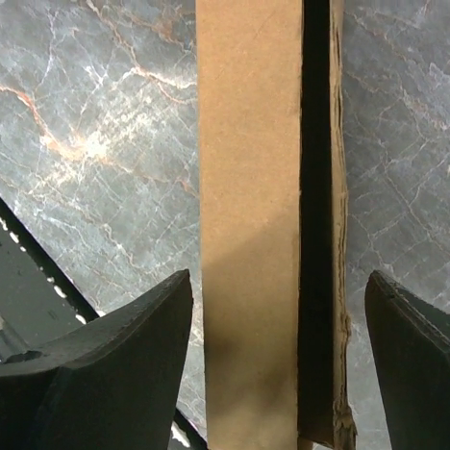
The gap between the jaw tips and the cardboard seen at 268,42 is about 79mm.
